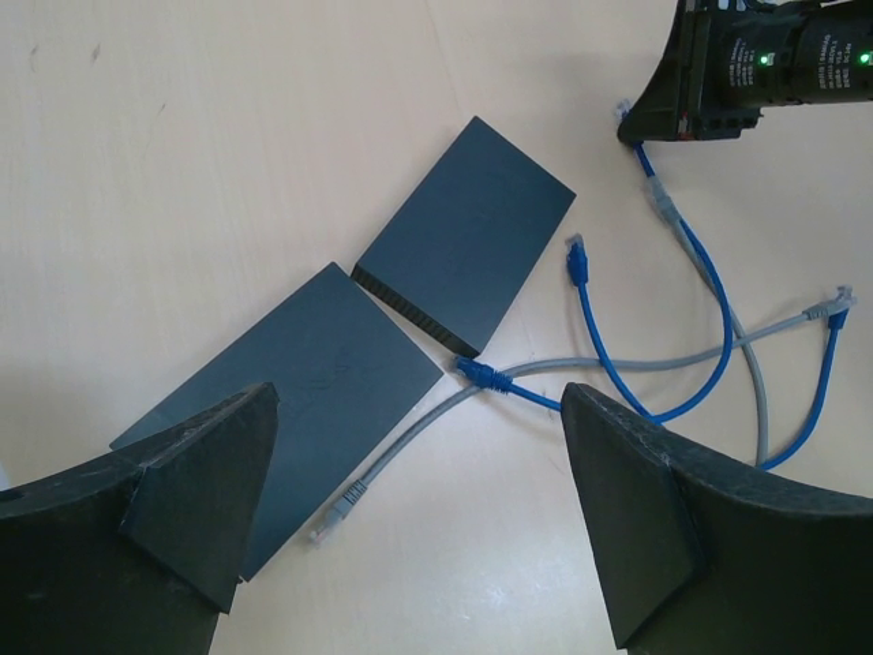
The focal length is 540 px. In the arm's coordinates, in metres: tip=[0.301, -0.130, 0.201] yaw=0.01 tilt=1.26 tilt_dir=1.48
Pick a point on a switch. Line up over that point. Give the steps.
Switch: pixel (471, 232)
Going straight down, the gripper lands at: (341, 462)
Gap right in the picture ~ 0.079 m
Gap up in the picture ~ 0.156 m
Picture right, in the arm's axes = (cos(yaw), sin(yaw)) = (cos(0.01), sin(0.01)) = (1.000, 0.010)
Picture up, in the arm's axes = (-sin(yaw), cos(yaw)) = (-0.010, 1.000)
Move = gap right * picture right + gap up * picture up = 0.079 * (1.000, 0.010) + 0.156 * (-0.010, 1.000) = (0.077, 0.157) m
Goal = tip + move = (0.301, -0.130) + (0.077, 0.157) = (0.378, 0.027) m
Distance to move = sqrt(0.077**2 + 0.157**2) = 0.175 m
Lined up already (within 0.02 m)? 0.175 >= 0.02, so no
